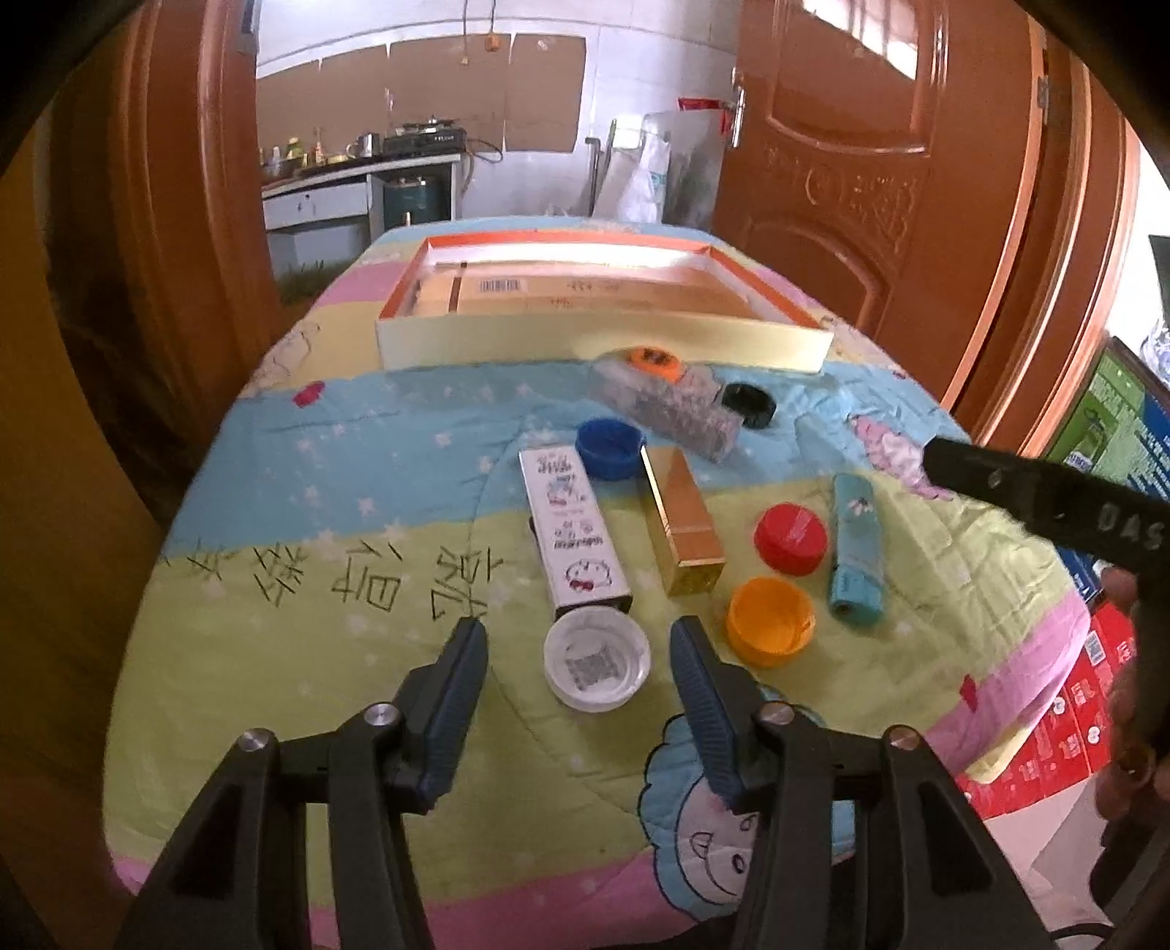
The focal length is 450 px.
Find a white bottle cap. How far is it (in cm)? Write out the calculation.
Location: (594, 651)
Opposite edges: (544, 658), (650, 658)
Size in the image = 650 - 544 = 106 px
Actual size ≈ 3.1 cm
Distance from the camera = focal length · actual size / size in the image = 450 · 3.1 / 106 = 13.2 cm
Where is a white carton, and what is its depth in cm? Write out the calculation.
Location: (578, 555)
Opposite edges: (537, 539), (603, 523)
Size in the image = √((603 - 537)² + (539 - 523)²) = 68 px
Actual size ≈ 2.4 cm
Distance from the camera = focal length · actual size / size in the image = 450 · 2.4 / 68 = 15.9 cm
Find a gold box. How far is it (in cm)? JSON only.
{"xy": [688, 552], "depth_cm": 14.5}
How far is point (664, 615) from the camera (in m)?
0.146
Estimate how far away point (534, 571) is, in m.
0.154
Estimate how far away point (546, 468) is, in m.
0.177
